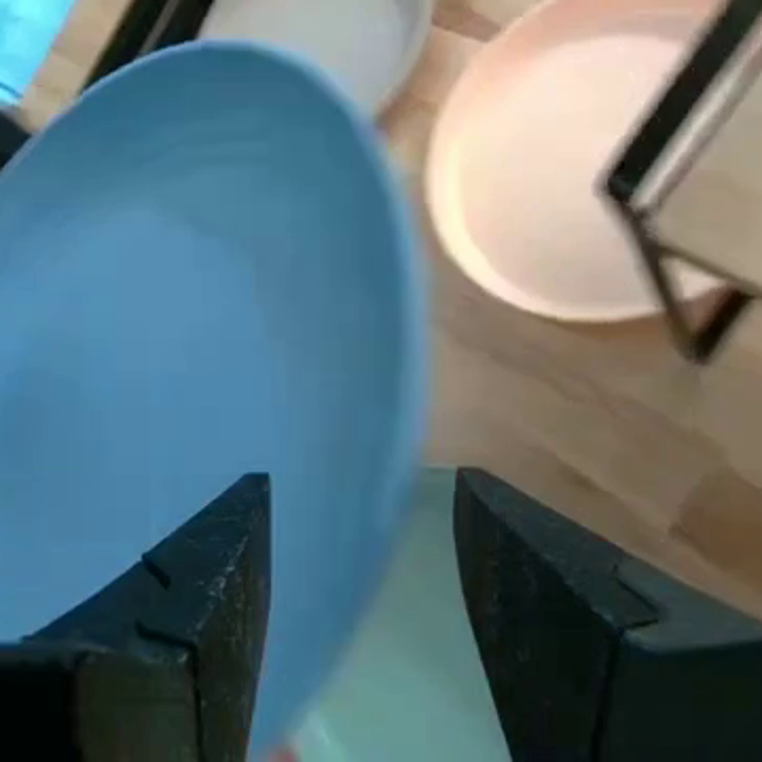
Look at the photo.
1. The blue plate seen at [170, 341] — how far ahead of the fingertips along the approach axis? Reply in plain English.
The blue plate is 9.0 cm ahead.
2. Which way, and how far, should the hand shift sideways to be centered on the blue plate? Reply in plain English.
From here, 4.7 cm to the left.
